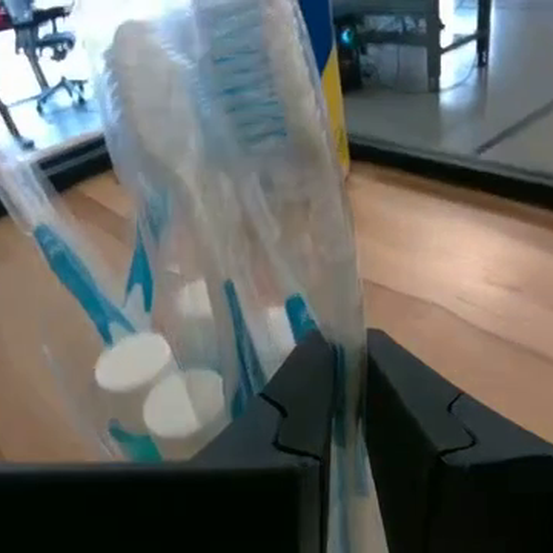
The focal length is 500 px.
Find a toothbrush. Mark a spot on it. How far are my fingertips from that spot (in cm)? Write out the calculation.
Where the fingertips would meet: at (354, 358), depth ≈ 10.9 cm
Toothbrush: at (20, 191), depth ≈ 18.6 cm
Ahead = object depth − fingertip depth = 18.6 − 10.9 = 7.7 cm
Right of the fingertips ≈ -11.7 cm
Down from the fingertips ≈ -4.9 cm
Straight-line distance = √(ahead² + right² + down²) = √(7.7² + (-11.7)² + (-4.9)²) = 14.8 cm
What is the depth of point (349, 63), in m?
3.323
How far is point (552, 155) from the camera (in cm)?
223.4
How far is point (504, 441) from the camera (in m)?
0.061
